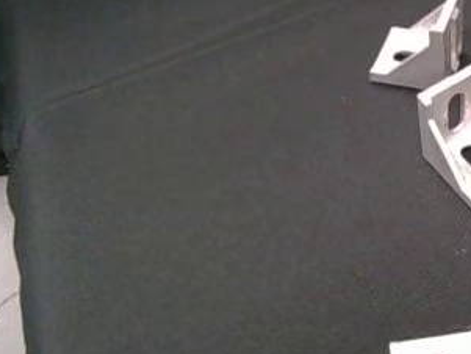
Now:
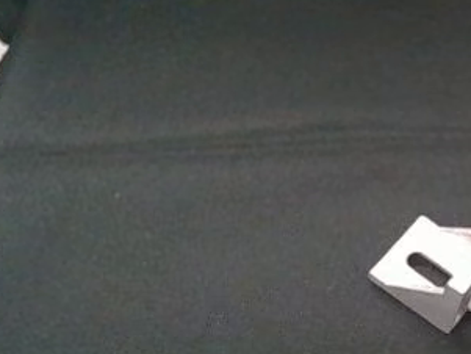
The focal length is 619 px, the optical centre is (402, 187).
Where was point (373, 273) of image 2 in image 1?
[373, 71]
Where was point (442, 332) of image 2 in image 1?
hidden
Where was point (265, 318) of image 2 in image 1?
[305, 131]
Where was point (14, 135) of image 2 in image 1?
[47, 90]
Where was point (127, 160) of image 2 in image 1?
[147, 75]
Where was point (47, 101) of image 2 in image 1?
[61, 61]
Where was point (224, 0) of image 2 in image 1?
out of view
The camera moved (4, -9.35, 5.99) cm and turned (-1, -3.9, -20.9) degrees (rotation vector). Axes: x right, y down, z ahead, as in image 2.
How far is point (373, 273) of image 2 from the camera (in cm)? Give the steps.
Match in image 1: (373, 71)
Lens distortion: small
With the camera's turn undone = (373, 71) rotated by (1, 3.9, 20.9) degrees = (460, 65)
Shift in y = 65 − 273 = -208 px
Pixels from centre = 65 − 187 = -122 px
Depth = (focal length × move down − pixels from centre × move ahead) / shift = (619 × (-9.35) − (-122) × 5.99) / (-208) = (-5787.65 − (-730.78)) / (-208) = -5056.87 / (-208) = 24.3 cm
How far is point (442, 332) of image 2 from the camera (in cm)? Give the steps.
Match in image 1: hidden, so can't triangulate
Depth by eye ≈ 24.1 cm
